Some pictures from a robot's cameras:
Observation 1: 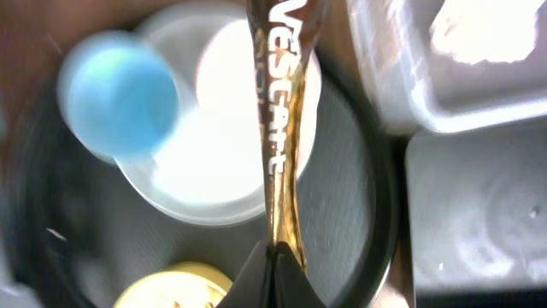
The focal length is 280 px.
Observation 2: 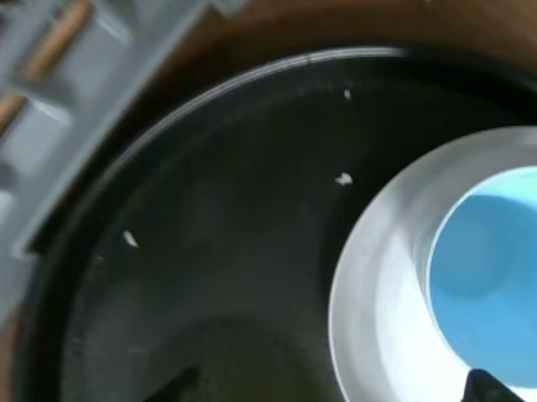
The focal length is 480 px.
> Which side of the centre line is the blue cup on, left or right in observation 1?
Left
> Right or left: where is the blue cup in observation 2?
Right
